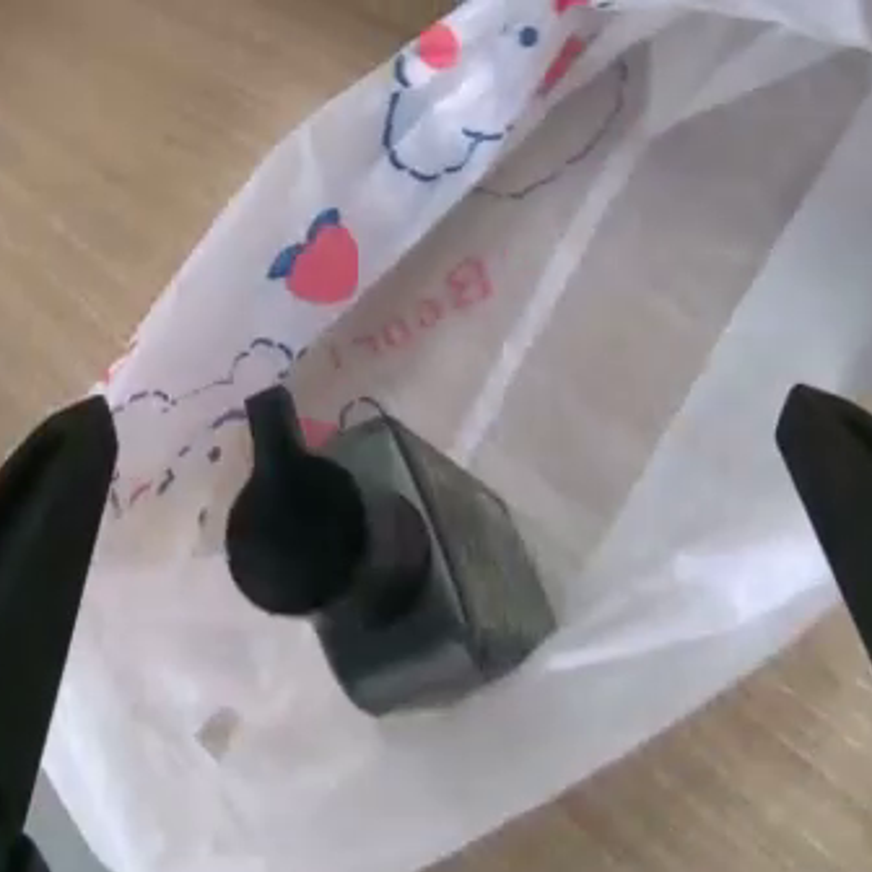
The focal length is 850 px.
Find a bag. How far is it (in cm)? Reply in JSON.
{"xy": [647, 208], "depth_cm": 28.0}
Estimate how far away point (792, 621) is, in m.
0.202
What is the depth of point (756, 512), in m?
0.217
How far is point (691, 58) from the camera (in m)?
0.273
